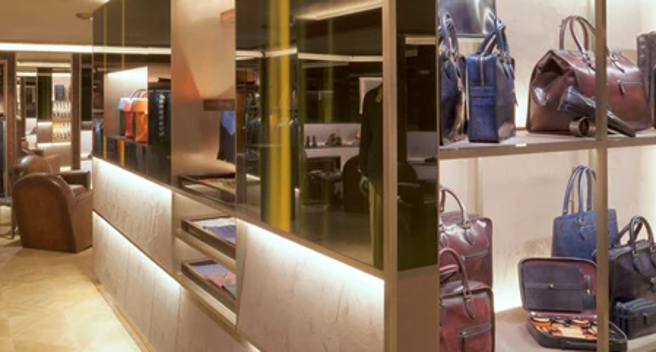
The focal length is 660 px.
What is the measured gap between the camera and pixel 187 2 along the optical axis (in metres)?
3.69

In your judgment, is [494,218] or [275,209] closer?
[275,209]

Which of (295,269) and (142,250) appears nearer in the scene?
(295,269)

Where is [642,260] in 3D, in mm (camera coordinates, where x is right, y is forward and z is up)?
(1255, 2830, -345)

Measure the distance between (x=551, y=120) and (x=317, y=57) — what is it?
891mm

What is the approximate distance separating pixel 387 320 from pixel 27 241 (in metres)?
6.70

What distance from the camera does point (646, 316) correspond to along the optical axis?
8.85 ft

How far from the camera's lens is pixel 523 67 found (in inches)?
115

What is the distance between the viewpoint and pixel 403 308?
1.79 meters

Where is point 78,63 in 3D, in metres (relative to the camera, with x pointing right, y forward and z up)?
(-4.73, 12.14, 2.14)

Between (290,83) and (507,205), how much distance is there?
1.15 meters

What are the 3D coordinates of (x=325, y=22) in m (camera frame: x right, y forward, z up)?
(-0.01, 2.11, 0.48)

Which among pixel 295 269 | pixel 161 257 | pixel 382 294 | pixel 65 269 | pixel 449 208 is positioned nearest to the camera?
pixel 382 294

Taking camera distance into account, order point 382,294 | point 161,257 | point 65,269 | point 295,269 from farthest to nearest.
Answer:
point 65,269
point 161,257
point 295,269
point 382,294

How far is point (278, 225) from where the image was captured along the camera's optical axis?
2372mm

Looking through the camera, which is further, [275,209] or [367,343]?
[275,209]

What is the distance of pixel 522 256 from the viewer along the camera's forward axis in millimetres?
2991

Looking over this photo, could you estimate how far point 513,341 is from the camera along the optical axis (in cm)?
260

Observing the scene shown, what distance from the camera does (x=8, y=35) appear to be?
8702 millimetres

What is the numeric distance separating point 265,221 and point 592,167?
1.51 m

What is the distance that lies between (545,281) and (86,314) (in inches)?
139

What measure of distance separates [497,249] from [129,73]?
287 centimetres

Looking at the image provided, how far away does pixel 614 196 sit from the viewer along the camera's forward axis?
132 inches
